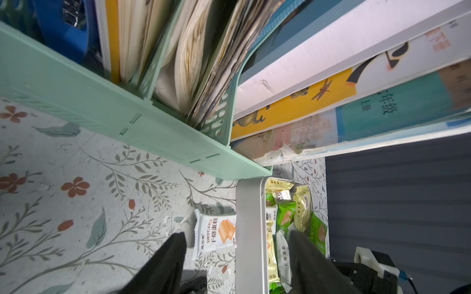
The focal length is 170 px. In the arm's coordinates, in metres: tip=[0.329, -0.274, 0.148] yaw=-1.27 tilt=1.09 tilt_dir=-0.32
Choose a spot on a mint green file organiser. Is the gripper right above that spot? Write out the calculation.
Mint green file organiser: pixel (43, 81)
Where the gripper would land: (144, 225)
Error right in the picture ≈ -0.097 m
Error up in the picture ≈ 0.088 m
Picture right, in the arm's axes = (cos(yaw), sin(yaw)) = (cos(-1.27), sin(-1.27)) = (0.296, -0.955)
Picture up, in the arm's axes = (-sin(yaw), cos(yaw)) = (0.955, 0.296)
Move = error right * picture right + error up * picture up = -0.097 * (0.296, -0.955) + 0.088 * (0.955, 0.296) = (0.055, 0.119) m
Goal = tip + move = (0.329, -0.274) + (0.055, 0.119) = (0.384, -0.155) m
Distance to move = sqrt(0.055^2 + 0.119^2) = 0.131 m
Lined up (within 0.02 m)? 0.131 >= 0.02, so no
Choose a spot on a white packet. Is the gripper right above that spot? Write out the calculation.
White packet: pixel (215, 228)
Where the gripper would land: (144, 225)
Error right in the picture ≈ 0.083 m
Error up in the picture ≈ -0.008 m
Picture right, in the arm's axes = (cos(yaw), sin(yaw)) = (cos(-1.27), sin(-1.27)) = (0.296, -0.955)
Picture up, in the arm's axes = (-sin(yaw), cos(yaw)) = (0.955, 0.296)
Move = error right * picture right + error up * picture up = 0.083 * (0.296, -0.955) + (-0.008) * (0.955, 0.296) = (0.017, -0.082) m
Goal = tip + move = (0.329, -0.274) + (0.017, -0.082) = (0.346, -0.356) m
Distance to move = sqrt(0.017^2 + (-0.082)^2) = 0.084 m
Lined up (within 0.02 m)? 0.084 >= 0.02, so no
